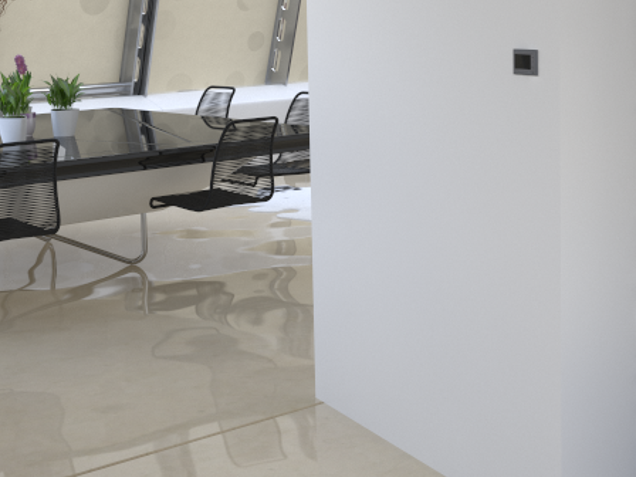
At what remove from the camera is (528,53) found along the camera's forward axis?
3407 millimetres

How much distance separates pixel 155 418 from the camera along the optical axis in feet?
15.3

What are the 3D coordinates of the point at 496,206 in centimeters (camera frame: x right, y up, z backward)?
(51, 9, -364)

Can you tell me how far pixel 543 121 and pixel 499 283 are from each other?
1.74ft

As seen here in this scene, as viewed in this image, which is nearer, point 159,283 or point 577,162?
point 577,162

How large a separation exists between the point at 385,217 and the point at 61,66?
6.52 metres

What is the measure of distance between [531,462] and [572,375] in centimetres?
31

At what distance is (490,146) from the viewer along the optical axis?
3.63m

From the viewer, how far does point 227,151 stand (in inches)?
251

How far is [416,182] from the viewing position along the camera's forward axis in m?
4.03

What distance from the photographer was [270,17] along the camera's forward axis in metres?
11.4

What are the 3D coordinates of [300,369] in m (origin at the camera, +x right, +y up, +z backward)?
(-0.07, -0.53, -5.23)

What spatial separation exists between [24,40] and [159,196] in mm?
3648

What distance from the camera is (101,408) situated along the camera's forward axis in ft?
15.7

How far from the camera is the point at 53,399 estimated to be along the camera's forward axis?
490cm

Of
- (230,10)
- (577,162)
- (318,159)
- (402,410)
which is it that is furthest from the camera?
(230,10)

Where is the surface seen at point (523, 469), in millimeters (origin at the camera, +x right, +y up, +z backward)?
(584, -653, -3676)

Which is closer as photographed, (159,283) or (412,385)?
(412,385)

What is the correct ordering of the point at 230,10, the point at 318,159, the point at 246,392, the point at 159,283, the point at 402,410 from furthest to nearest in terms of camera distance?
the point at 230,10
the point at 159,283
the point at 246,392
the point at 318,159
the point at 402,410

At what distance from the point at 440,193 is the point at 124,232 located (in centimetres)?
477

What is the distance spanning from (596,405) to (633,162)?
677mm

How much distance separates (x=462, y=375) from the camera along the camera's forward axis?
391 cm

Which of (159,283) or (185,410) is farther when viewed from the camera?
(159,283)
